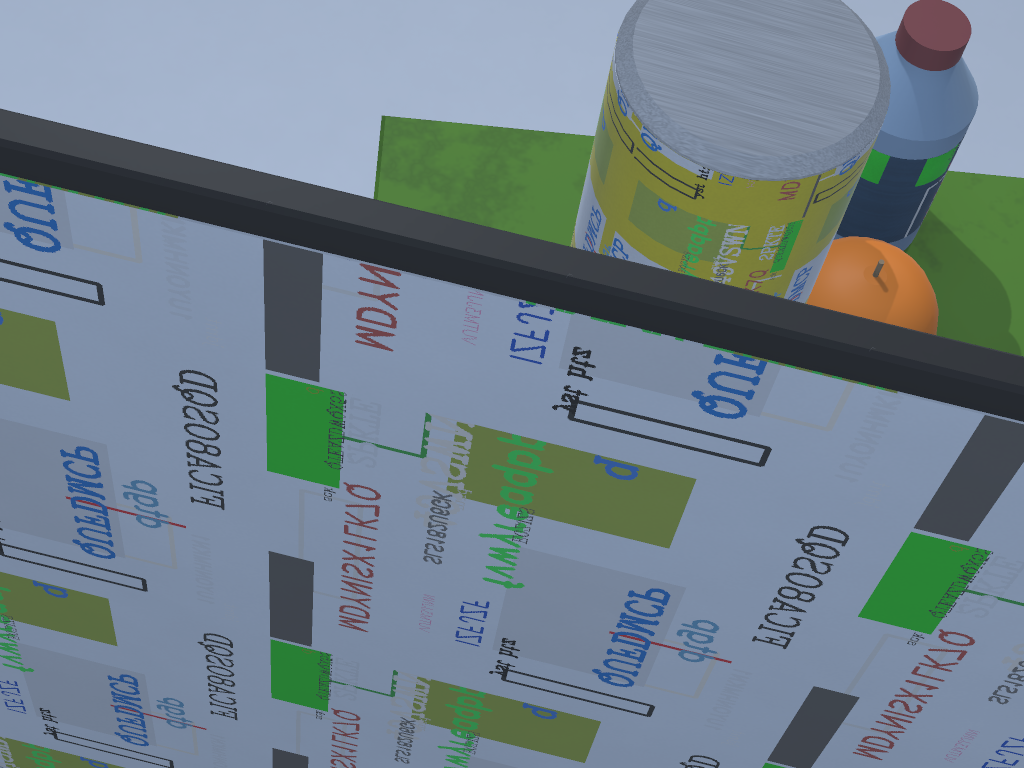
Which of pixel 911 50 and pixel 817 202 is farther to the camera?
pixel 911 50

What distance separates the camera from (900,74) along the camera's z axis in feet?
2.677

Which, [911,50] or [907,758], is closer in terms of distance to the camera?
[907,758]

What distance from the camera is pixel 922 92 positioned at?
816 mm

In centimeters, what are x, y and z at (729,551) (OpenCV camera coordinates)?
(4.6, 3.5, 39.0)

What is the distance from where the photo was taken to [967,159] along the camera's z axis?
2.134 metres

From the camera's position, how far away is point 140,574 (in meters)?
0.467

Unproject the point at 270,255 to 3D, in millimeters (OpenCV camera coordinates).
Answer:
(-44, -23, 336)

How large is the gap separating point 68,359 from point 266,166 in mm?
1668

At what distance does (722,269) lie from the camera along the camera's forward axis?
0.509 metres

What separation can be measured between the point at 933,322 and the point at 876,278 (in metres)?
0.035

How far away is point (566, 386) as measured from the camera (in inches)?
13.82

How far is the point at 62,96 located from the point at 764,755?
1.718m

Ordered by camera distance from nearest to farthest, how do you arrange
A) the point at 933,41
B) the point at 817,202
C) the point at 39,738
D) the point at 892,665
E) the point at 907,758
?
1. the point at 892,665
2. the point at 907,758
3. the point at 817,202
4. the point at 39,738
5. the point at 933,41

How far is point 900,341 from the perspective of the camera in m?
0.324

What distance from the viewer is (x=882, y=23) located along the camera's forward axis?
223.1 centimetres

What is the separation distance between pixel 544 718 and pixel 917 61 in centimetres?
42.6

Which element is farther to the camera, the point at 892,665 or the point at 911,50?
the point at 911,50

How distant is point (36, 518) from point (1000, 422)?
0.238 m

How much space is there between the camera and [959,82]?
0.822m

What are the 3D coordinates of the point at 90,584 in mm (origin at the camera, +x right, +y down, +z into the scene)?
(-108, 51, 479)

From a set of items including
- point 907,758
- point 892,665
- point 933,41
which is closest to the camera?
point 892,665

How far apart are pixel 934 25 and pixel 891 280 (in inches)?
4.38
